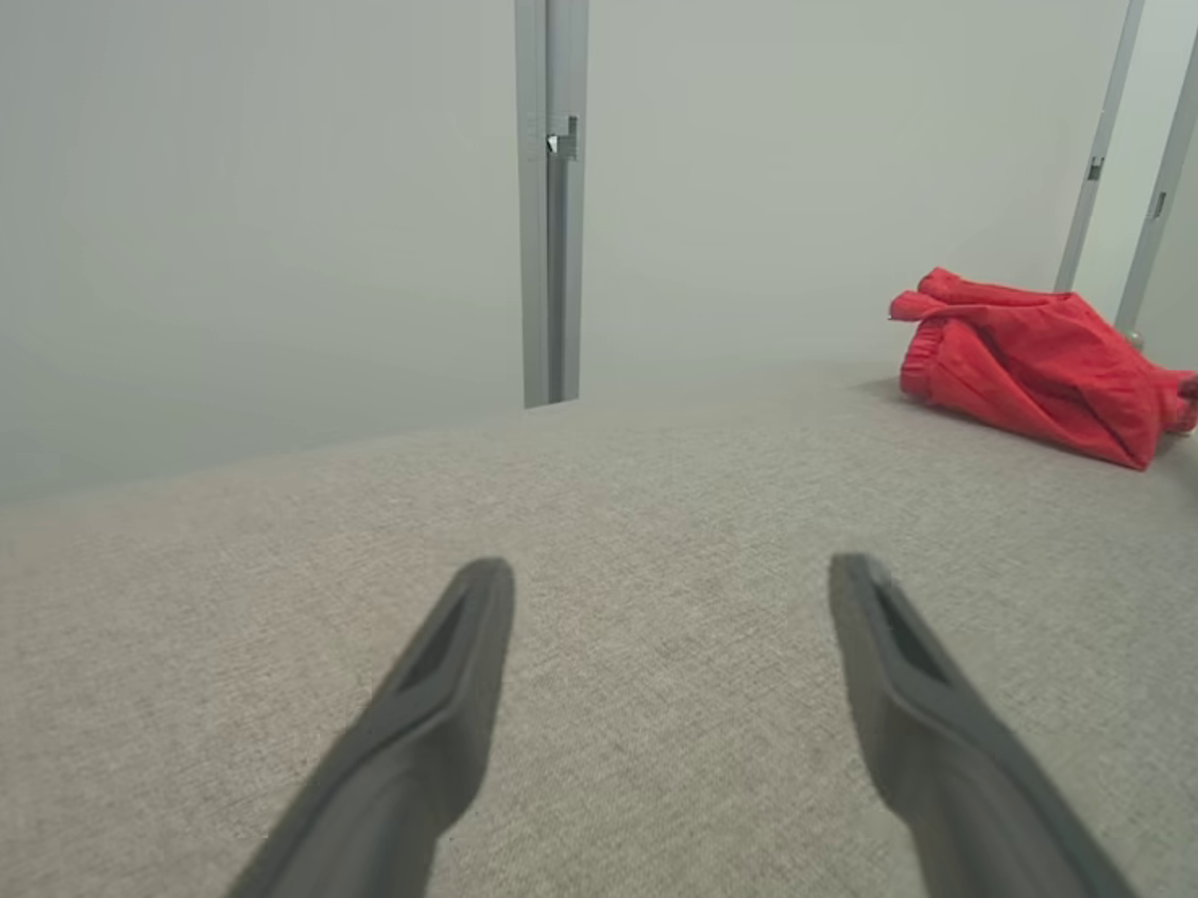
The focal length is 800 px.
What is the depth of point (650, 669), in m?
0.20
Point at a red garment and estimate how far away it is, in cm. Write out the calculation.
Location: (1018, 359)
Endpoints: (1022, 434), (1065, 293)
Apparent span = sqrt((1065 - 1022)^2 + (434 - 293)^2) = 147 px
Actual span: about 7.2 cm
Depth = focal length * actual span / apparent span = 800 * 7.2 / 147 = 39.2 cm
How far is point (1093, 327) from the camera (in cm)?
38.0
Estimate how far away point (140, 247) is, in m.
0.51
